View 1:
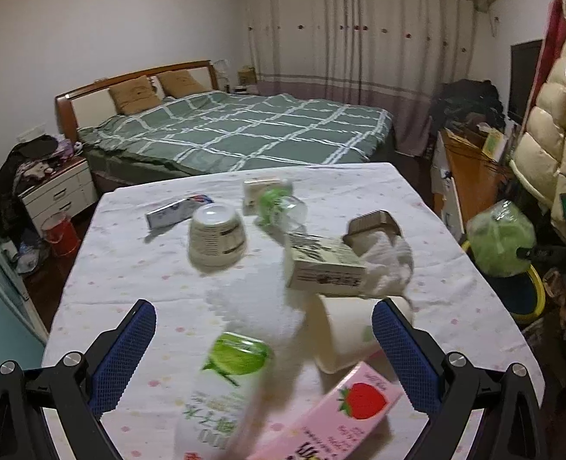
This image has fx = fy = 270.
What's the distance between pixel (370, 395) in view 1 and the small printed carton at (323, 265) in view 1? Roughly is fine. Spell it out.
five inches
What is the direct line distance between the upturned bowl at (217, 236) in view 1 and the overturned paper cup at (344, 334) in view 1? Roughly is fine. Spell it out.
eight inches
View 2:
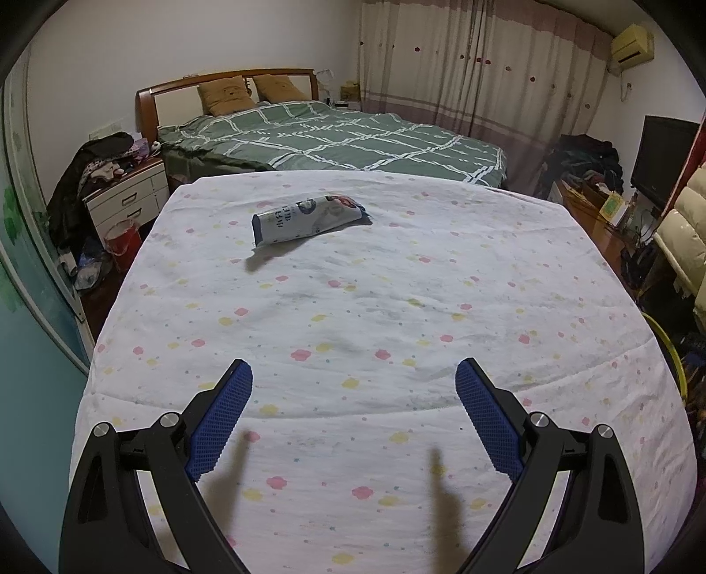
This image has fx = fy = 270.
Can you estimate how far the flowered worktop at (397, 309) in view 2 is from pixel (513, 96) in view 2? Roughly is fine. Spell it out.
one hundred twenty inches
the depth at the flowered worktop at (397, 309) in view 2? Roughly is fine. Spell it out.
seven inches
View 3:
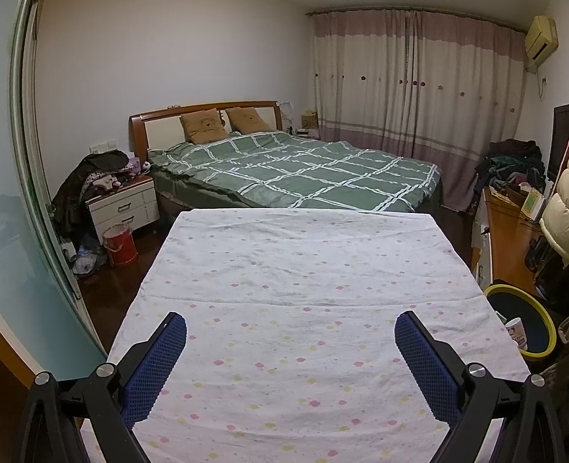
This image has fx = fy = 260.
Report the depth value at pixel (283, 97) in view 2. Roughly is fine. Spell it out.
seventy-five inches
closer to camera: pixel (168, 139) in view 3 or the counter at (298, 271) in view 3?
the counter at (298, 271) in view 3
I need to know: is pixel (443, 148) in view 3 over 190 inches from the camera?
no
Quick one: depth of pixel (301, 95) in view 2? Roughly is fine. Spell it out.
eighty inches
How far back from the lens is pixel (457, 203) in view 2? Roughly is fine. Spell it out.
twelve inches
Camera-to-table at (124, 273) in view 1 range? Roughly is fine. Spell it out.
twelve inches
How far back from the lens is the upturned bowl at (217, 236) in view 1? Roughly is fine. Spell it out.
thirteen inches
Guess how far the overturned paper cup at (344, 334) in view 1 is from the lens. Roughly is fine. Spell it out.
eight inches
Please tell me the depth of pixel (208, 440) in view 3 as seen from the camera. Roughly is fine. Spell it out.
seven inches
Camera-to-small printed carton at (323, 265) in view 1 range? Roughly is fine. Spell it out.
nine inches
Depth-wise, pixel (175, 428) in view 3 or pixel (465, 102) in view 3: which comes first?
pixel (175, 428) in view 3
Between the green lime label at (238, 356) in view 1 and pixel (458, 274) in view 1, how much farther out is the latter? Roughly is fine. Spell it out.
five inches
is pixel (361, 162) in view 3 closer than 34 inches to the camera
no
